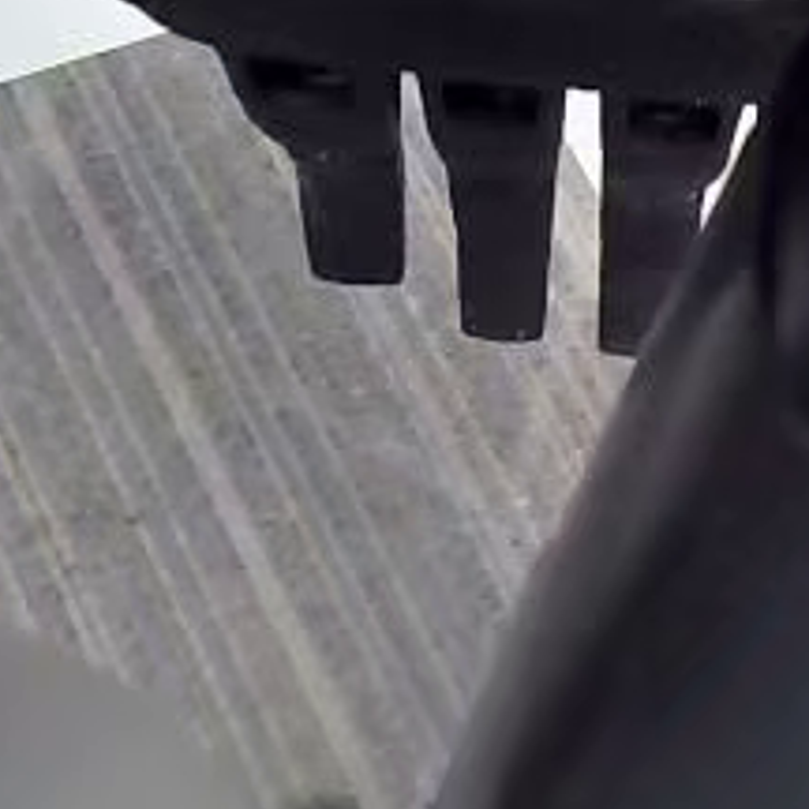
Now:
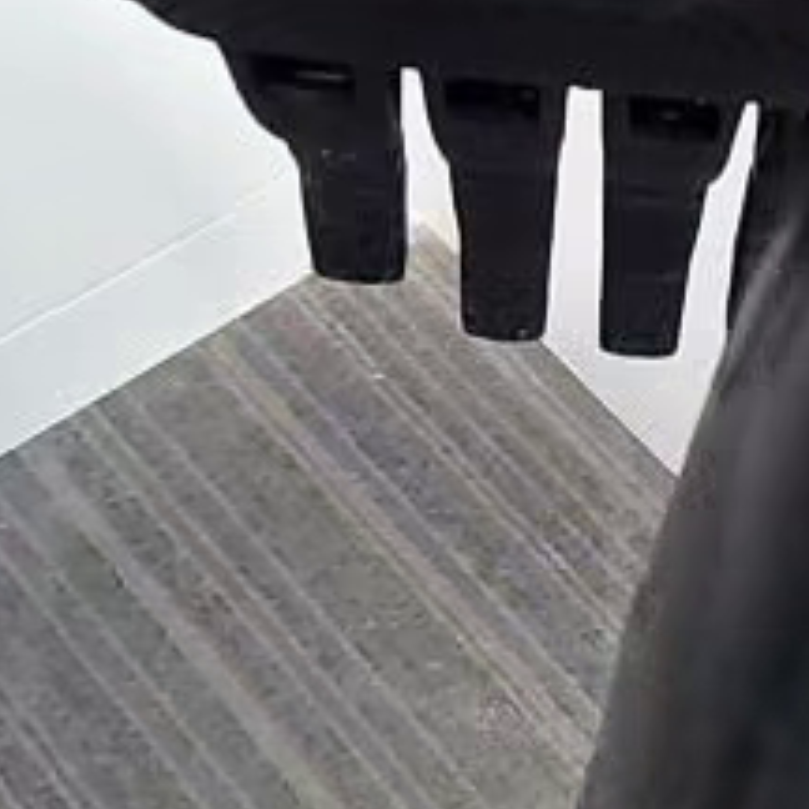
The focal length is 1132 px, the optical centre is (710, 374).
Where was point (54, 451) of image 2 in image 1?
[46, 93]
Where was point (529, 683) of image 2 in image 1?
[444, 431]
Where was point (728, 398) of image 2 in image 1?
on the gripper
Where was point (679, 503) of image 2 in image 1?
on the gripper
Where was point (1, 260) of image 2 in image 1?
out of view
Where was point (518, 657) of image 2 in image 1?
[441, 404]
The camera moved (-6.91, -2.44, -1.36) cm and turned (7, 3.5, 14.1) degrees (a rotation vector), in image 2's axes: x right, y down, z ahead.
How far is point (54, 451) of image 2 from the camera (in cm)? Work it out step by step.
Match in image 1: (46, 93)
Lens distortion: small
With the camera's turn undone = (46, 93) rotated by (-7, -3.5, -14.1) degrees = (-73, 408)
Shift in x = -73 - 54 = -127 px
Pixels from centre = -73 - 710 = -783 px
Depth = (focal length * move right - pixels from centre * move ahead) / shift = (1132 * (-6.91) - (-783) * (-1.36)) / (-127) = (-7822.12 - 1064.88) / (-127) = -8887 / (-127) = 70.0 cm
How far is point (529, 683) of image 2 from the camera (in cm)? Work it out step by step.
Match in image 1: (444, 431)
Lens distortion: small
With the camera's turn undone = (444, 431) rotated by (-7, -3.5, -14.1) degrees = (405, 646)
Shift in x = 405 - 529 = -124 px
Pixels from centre = 405 - 710 = -305 px
Depth = (focal length * move right - pixels from centre * move ahead) / shift = (1132 * (-6.91) - (-305) * (-1.36)) / (-124) = (-7822.12 - 414.8) / (-124) = -8236.92 / (-124) = 66.4 cm
